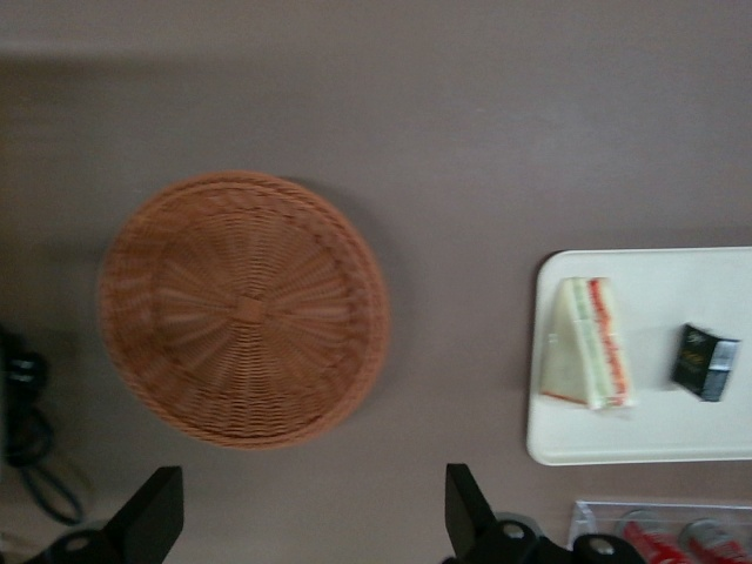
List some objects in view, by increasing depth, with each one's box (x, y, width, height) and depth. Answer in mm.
1. small black box: [672, 324, 67, 78]; 484 mm
2. round wicker basket: [100, 172, 289, 277]; 504 mm
3. white tray: [528, 247, 224, 218]; 515 mm
4. clear plastic bin: [569, 501, 183, 54]; 576 mm
5. red soda can: [616, 509, 77, 55]; 579 mm

